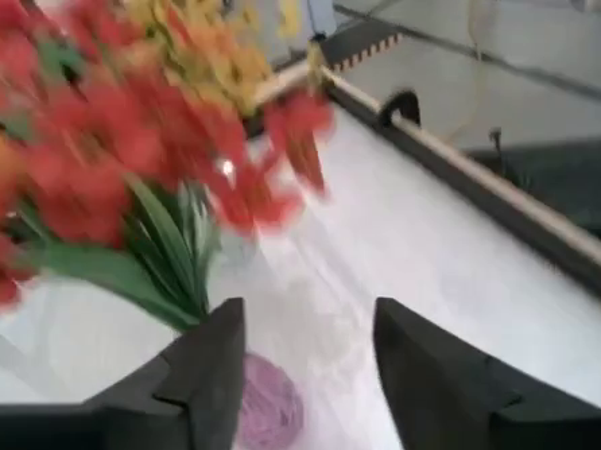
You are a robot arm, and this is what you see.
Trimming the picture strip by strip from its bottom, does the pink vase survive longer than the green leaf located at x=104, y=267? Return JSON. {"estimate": "no"}
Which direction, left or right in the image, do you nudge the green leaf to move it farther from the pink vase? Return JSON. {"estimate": "left"}
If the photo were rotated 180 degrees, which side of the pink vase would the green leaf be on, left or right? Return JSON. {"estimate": "right"}
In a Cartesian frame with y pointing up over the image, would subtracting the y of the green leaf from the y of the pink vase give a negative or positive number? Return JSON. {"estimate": "negative"}
